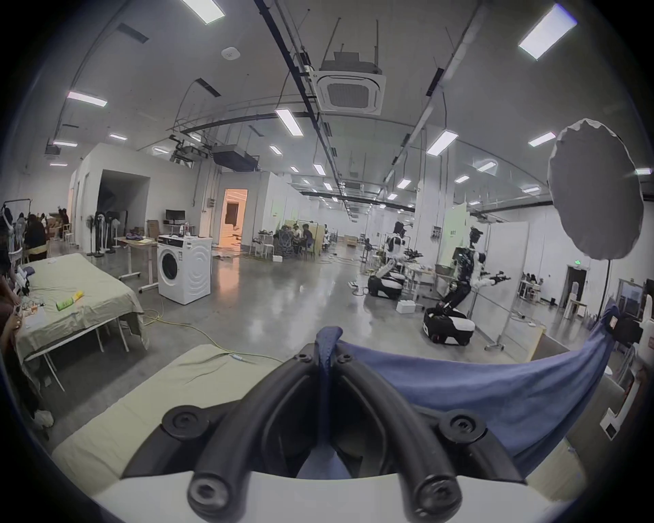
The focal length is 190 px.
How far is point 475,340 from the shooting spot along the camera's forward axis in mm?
2158

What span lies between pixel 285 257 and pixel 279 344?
16.558 feet

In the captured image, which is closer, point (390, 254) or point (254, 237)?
point (390, 254)

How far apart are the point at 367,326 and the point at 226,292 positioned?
7.359 feet

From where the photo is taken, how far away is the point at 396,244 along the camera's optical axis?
3.676 metres

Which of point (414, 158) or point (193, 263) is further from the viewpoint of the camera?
point (414, 158)

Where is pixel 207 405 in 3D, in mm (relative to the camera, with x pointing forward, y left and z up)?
(508, 450, -540)

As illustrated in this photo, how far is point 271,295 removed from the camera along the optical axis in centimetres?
314.0

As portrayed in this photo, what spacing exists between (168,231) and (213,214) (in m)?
2.056

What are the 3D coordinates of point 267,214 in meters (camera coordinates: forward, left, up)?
(6.944, 2.229, 1.820)

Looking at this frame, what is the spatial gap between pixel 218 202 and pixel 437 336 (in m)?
8.287

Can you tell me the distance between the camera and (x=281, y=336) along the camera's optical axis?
1.979 metres

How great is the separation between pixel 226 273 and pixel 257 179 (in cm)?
445.6

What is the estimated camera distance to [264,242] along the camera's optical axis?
257.41 inches

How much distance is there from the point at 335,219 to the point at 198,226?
5.449 metres

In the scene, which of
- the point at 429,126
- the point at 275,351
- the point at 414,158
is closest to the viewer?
the point at 275,351

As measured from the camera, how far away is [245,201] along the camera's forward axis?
7070 mm

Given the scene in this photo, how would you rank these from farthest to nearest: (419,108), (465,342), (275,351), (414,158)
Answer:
(414,158), (419,108), (465,342), (275,351)

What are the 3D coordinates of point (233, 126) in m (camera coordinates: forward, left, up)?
(5.724, 3.625, 5.282)

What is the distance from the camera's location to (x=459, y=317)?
213.3 centimetres

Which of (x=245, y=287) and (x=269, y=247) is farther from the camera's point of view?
(x=269, y=247)

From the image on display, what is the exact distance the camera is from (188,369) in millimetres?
649

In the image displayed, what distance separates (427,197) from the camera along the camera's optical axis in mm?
5411
